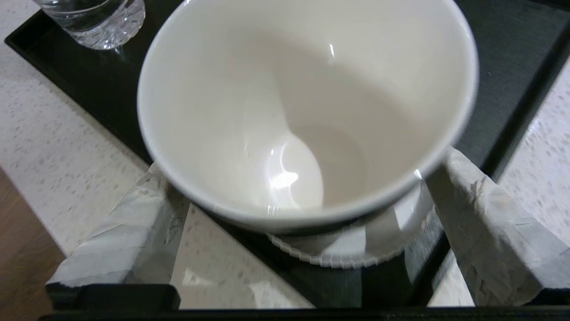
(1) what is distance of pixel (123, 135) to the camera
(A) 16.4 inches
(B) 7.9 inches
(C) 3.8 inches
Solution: B
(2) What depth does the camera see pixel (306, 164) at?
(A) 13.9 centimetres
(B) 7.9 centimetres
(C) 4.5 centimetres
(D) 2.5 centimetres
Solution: A
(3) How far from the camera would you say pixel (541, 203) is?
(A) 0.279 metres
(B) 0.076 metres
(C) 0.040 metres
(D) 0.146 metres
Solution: D
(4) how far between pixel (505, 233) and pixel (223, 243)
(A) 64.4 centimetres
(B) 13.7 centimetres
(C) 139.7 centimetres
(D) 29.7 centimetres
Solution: B
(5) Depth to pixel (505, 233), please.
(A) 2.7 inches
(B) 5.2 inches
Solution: A
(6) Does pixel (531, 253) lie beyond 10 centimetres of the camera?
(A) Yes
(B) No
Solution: B
